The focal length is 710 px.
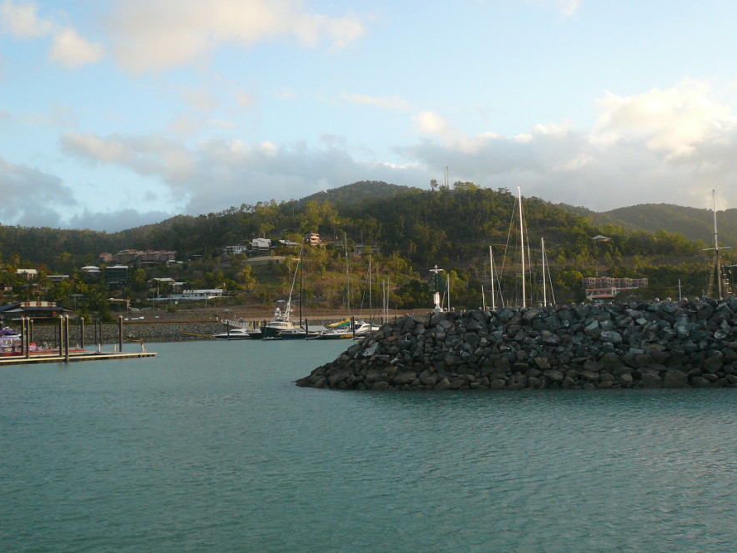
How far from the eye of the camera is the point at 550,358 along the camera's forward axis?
27.6 meters

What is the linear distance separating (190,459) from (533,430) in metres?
8.68

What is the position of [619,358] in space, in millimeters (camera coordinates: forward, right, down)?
(27107, 9478, 3096)

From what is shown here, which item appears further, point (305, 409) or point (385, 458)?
point (305, 409)

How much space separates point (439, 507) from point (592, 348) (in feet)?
58.3

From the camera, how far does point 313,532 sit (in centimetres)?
1034

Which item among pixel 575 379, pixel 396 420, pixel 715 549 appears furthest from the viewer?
pixel 575 379

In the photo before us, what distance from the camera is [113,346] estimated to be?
74.8 meters

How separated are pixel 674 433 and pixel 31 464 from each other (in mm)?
15075

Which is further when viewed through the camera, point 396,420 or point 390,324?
point 390,324

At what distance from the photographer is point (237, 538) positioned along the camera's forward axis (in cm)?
1012

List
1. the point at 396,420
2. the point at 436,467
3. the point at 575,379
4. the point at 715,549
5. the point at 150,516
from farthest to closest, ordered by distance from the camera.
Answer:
1. the point at 575,379
2. the point at 396,420
3. the point at 436,467
4. the point at 150,516
5. the point at 715,549

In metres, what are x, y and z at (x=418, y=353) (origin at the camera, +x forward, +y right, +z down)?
(28.73, 2.00, 3.14)

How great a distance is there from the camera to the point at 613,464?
14337 millimetres

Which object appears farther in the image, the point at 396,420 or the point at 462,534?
the point at 396,420

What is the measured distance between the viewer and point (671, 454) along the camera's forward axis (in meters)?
15.2

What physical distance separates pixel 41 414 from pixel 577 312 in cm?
2087

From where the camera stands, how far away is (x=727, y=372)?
26.1 metres

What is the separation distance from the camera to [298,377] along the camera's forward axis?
36.7 metres

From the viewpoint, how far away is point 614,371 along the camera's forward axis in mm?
26666

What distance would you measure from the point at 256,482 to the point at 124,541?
12.2ft

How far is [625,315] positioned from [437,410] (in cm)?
1097

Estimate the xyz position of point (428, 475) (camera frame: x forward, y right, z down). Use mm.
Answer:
(13754, 1156, 3870)
